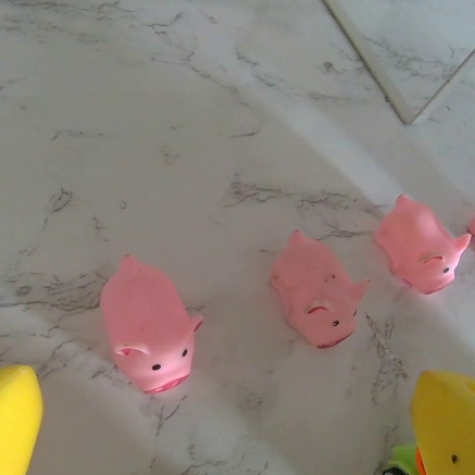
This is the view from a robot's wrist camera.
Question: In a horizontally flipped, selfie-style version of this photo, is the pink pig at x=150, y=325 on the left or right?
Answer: Right

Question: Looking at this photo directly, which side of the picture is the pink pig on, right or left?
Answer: Left

